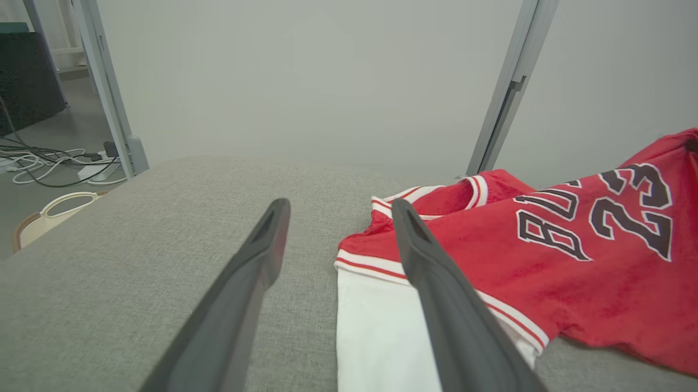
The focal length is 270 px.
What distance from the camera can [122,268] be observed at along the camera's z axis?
22.4 cm

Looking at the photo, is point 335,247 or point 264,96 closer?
point 335,247

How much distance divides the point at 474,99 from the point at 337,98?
0.323 meters

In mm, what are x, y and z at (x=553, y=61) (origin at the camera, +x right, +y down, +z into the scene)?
(447, -283, 559)

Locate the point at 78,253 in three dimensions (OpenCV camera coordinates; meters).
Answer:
(-0.248, 0.057, 0.238)

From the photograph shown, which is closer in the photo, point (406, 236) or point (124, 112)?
point (406, 236)

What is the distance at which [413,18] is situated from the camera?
0.552 meters

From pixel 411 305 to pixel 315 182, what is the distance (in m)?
0.217

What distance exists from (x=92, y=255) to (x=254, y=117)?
0.532 metres

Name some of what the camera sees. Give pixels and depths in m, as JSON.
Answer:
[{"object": "garment", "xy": [546, 245], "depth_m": 0.225}]

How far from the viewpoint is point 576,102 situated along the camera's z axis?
1.945 feet

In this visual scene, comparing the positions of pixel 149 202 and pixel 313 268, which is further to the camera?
pixel 149 202

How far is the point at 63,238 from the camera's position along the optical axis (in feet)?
0.850

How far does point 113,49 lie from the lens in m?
0.652

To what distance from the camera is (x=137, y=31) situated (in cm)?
62.4

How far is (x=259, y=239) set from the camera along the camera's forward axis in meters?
0.083

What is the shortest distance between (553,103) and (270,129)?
0.694 m

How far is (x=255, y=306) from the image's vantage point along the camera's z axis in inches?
2.81
